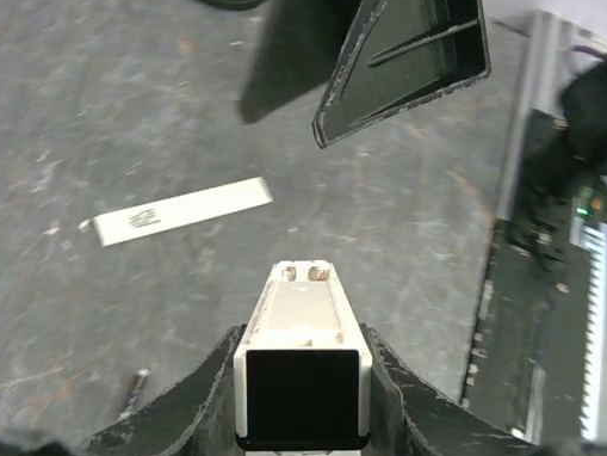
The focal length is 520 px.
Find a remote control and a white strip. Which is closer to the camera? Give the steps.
Remote control: at (301, 306), depth ≈ 14.4 cm
White strip: at (179, 210), depth ≈ 45.6 cm
Compare the depths: 14.4 < 45.6
Answer: remote control
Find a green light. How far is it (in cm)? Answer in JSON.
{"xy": [583, 210], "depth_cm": 56.3}
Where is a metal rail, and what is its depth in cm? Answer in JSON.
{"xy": [522, 117], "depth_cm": 61.3}
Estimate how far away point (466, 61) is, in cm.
22.9
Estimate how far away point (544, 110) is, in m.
0.63
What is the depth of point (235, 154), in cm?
49.7
